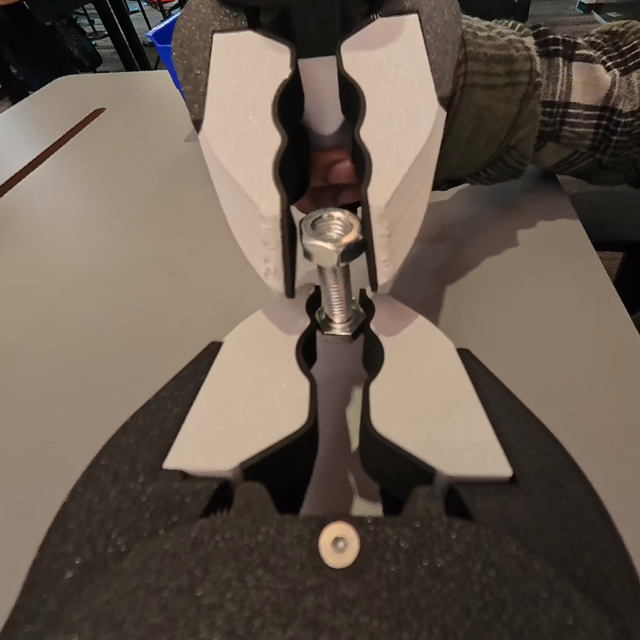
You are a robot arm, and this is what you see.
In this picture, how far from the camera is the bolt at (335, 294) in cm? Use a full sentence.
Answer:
From the lens, the bolt at (335, 294) is about 10.5 centimeters away.
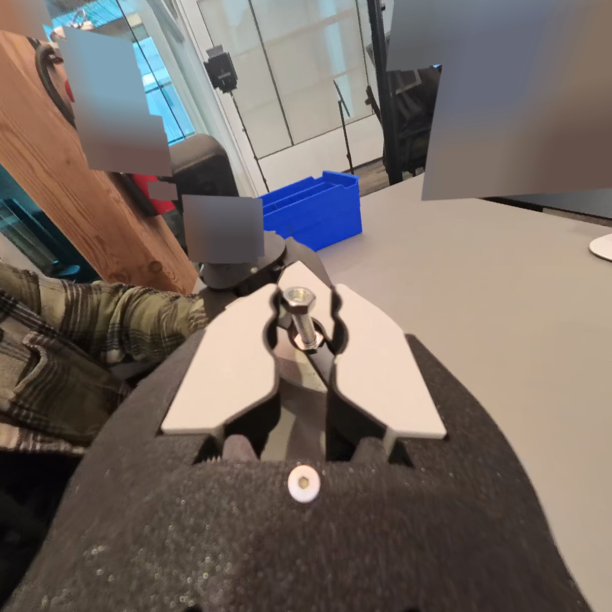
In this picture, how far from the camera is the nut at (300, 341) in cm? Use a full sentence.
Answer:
From the lens, the nut at (300, 341) is about 16.1 centimeters away.
